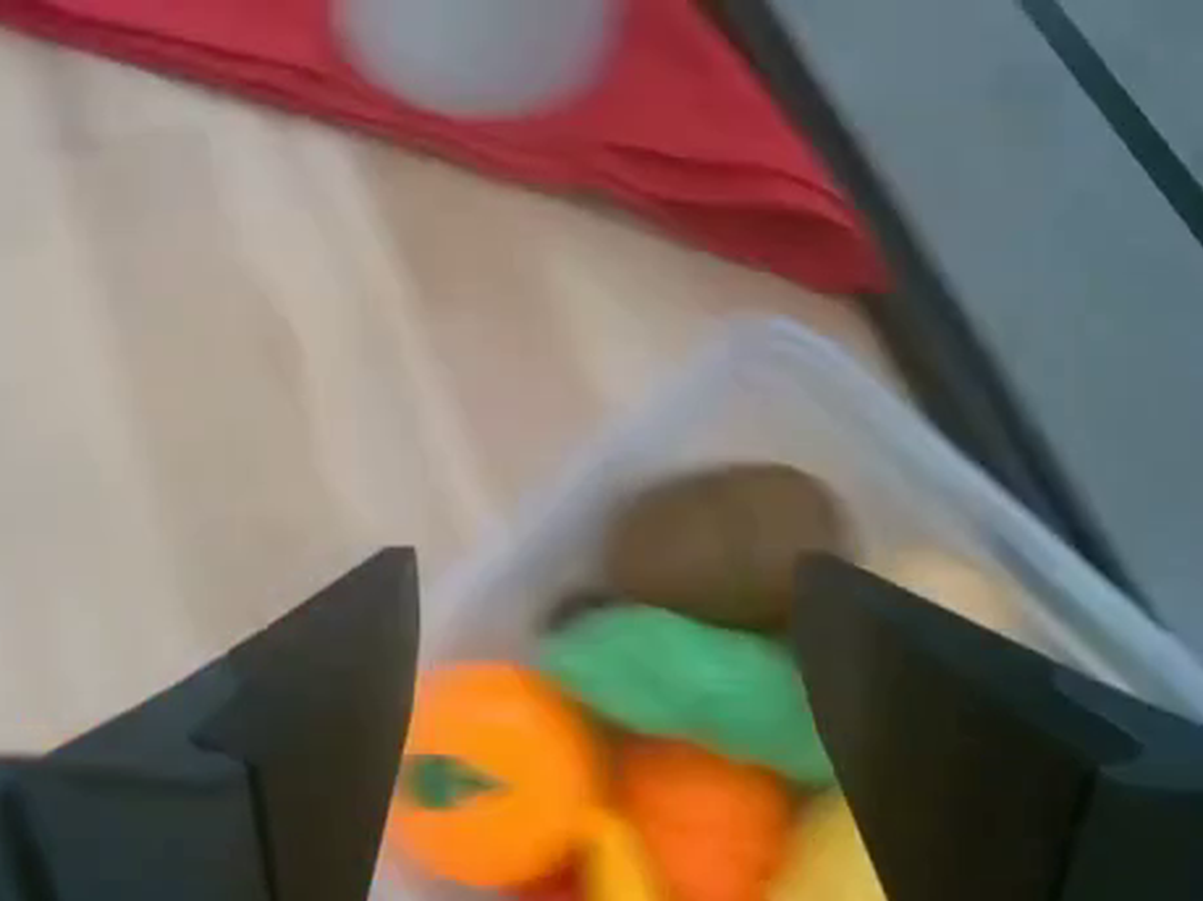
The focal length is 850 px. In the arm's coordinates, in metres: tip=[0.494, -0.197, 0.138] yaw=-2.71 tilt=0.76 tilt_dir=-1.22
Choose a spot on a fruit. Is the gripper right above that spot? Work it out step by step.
Fruit: at (499, 781)
Going straight down, the gripper lands at: (528, 705)
Error right in the image ≈ -0.007 m
Error up in the image ≈ -0.017 m
Image right, in the arm's axes = (cos(yaw), sin(yaw)) = (cos(-2.71), sin(-2.71)) = (-0.908, -0.418)
Image up, in the arm's axes = (-sin(yaw), cos(yaw)) = (0.418, -0.908)
Move = error right × image right + error up × image up = -0.007 × (-0.908, -0.418) + (-0.017) × (0.418, -0.908) = (-0.001, 0.018) m
New position = tip + move = (0.494, -0.197) + (-0.001, 0.018) = (0.493, -0.179) m
Distance to move = √((-0.001)² + 0.018²) = 0.018 m
Lined up (within 0.02 m)? 0.018 < 0.02, so yes
